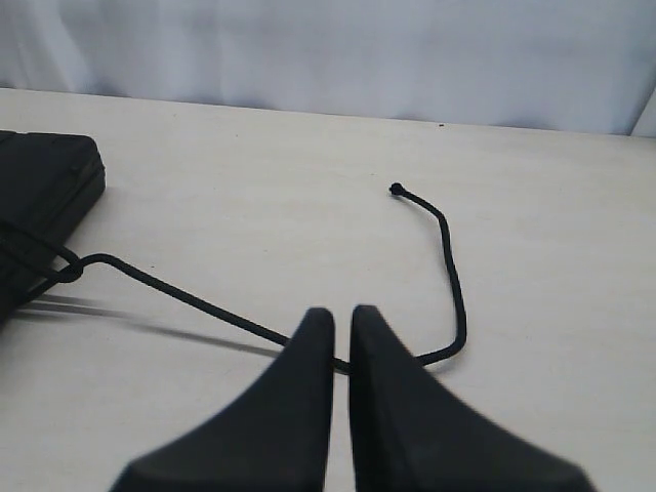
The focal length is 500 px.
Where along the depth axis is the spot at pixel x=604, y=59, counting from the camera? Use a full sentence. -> From the lens, the spot at pixel x=604, y=59 is about 0.664 m away.
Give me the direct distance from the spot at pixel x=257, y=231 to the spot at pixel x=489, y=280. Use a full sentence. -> The Euclidean distance from the spot at pixel x=257, y=231 to the spot at pixel x=489, y=280 measures 0.213 m.
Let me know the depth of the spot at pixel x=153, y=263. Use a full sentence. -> The photo places the spot at pixel x=153, y=263 at a depth of 0.422 m.
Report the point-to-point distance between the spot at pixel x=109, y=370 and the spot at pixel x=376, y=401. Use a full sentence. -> The distance of the spot at pixel x=109, y=370 from the spot at pixel x=376, y=401 is about 0.303 m.
